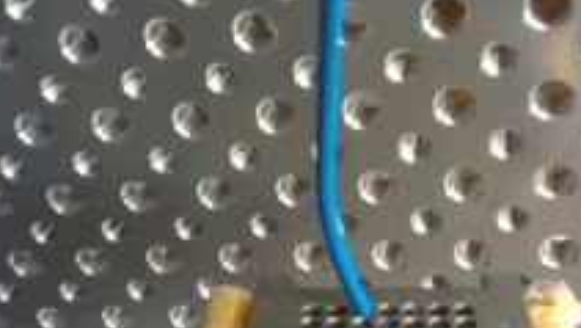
<question>Checking: how far is the spot at 268,312 from my camera right now?
Options: 32 mm | 241 mm | 124 mm | 63 mm</question>
<answer>124 mm</answer>
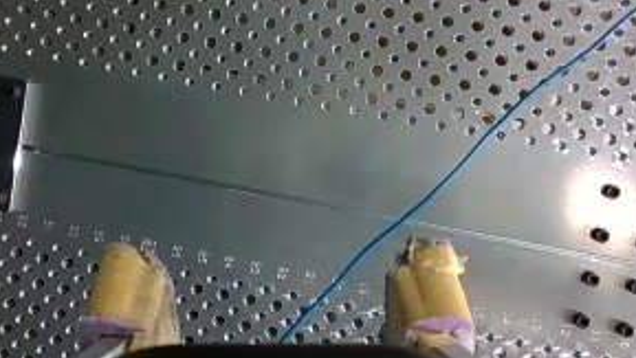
<question>Checking: how far is the spot at 9,312 from my camera right now?
Options: 1322 mm | 491 mm | 806 mm | 2169 mm</question>
<answer>491 mm</answer>
